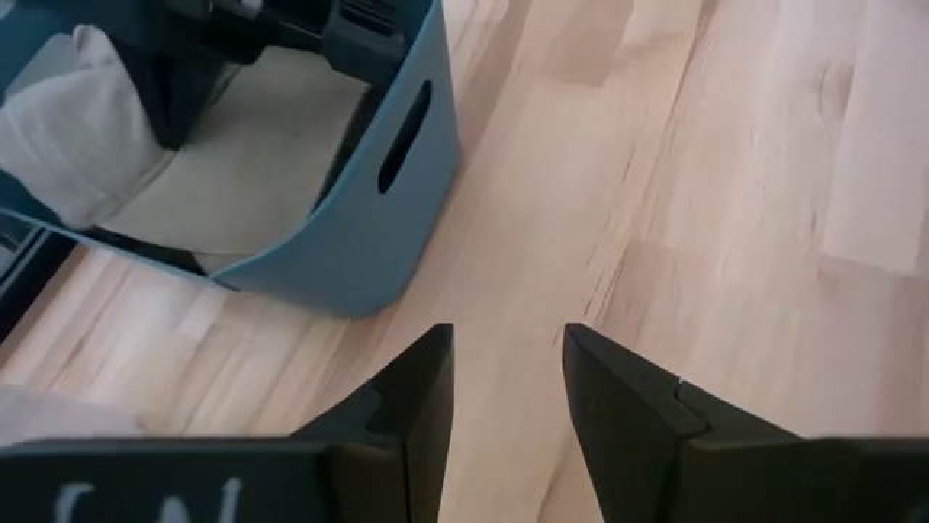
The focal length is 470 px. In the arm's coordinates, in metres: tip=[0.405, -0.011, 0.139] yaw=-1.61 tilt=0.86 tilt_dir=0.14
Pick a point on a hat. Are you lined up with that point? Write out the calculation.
Hat: at (87, 132)
Where the gripper would land if lowered vertically: (546, 440)
Gap right in the picture ≈ -0.205 m
Gap up in the picture ≈ 0.129 m
Picture right, in the arm's axes = (cos(yaw), sin(yaw)) = (cos(-1.61), sin(-1.61)) = (-0.039, -0.999)
Picture up, in the arm's axes = (-sin(yaw), cos(yaw)) = (0.999, -0.039)
Move = gap right × picture right + gap up × picture up = -0.205 × (-0.039, -0.999) + 0.129 × (0.999, -0.039) = (0.137, 0.200) m
New position = tip + move = (0.405, -0.011) + (0.137, 0.200) = (0.542, 0.189) m
Length of the move = √(0.137² + 0.200²) = 0.242 m
Lined up (within 0.02 m)? 0.242 ≥ 0.02, so no
